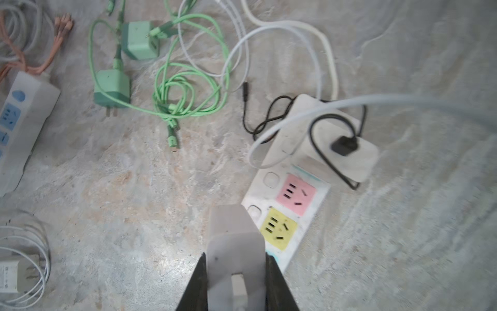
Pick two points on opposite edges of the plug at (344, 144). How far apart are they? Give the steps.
Real size ≈ 1.4 cm
Edges: (340, 137), (350, 153)
Size in pixels = √((350 − 340)² + (153 − 137)²) = 19 px
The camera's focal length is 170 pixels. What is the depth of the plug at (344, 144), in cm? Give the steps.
Depth = focal length × real size ÷ size in pixels = 170 × 1.4 ÷ 19 = 12.5 cm
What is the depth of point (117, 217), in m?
0.266
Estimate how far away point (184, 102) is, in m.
0.243
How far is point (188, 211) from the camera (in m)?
0.249
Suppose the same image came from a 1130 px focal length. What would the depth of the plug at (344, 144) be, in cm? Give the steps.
Depth = focal length × real size ÷ size in pixels = 1130 × 1.4 ÷ 19 = 83.3 cm
